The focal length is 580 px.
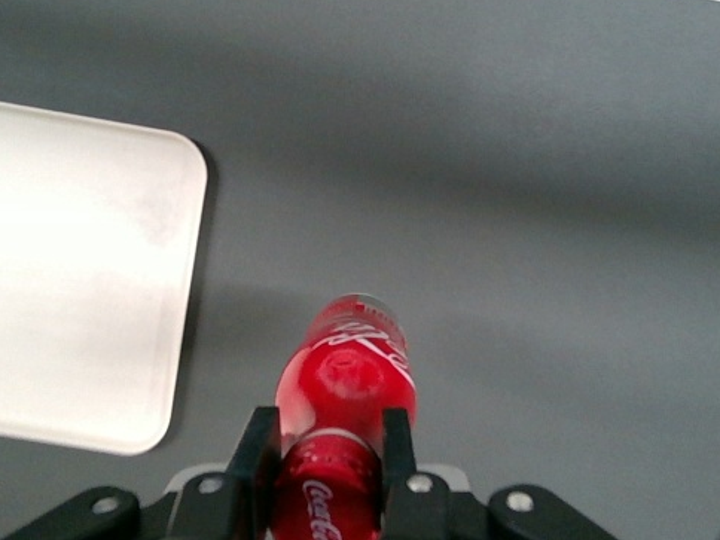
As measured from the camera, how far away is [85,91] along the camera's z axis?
1.474ft

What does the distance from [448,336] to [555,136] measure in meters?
0.189

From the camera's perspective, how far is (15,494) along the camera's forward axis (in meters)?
0.486

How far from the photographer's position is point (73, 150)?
1.488 ft

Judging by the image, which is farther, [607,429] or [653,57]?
[607,429]

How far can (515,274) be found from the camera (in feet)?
1.577

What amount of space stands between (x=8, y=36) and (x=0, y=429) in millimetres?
321

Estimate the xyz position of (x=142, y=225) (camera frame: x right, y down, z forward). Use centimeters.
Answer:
(-17.7, -3.6, 46.3)

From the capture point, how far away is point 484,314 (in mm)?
483

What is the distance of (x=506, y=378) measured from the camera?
1.611ft

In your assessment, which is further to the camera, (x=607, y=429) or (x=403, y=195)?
(x=607, y=429)

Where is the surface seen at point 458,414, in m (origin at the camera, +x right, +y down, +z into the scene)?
(0.084, 0.122, 0.493)

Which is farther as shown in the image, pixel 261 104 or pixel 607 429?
pixel 607 429

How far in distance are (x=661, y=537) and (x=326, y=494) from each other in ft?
1.654

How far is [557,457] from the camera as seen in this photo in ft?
1.645

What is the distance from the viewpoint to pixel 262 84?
0.454 metres

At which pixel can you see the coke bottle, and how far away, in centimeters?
(338, 445), 14.3 centimeters

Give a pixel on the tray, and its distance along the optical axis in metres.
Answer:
[17,267], 0.463 metres

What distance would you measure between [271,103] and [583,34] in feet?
0.858
